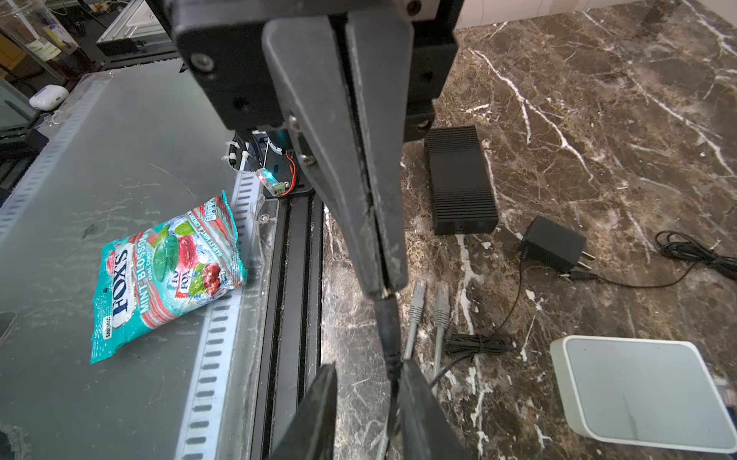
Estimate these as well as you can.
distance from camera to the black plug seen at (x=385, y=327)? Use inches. It's about 3.4 inches away.
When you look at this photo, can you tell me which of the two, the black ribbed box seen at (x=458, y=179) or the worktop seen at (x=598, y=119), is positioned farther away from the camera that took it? The worktop, by depth.
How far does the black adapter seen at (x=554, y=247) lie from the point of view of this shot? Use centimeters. Close to 25.8 centimeters.
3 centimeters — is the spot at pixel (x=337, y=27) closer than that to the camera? No
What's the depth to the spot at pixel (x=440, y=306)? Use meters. The camera is 0.255 meters from the spot at pixel (x=440, y=306).
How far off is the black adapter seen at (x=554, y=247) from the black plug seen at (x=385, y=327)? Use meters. Best guess: 0.249 meters.
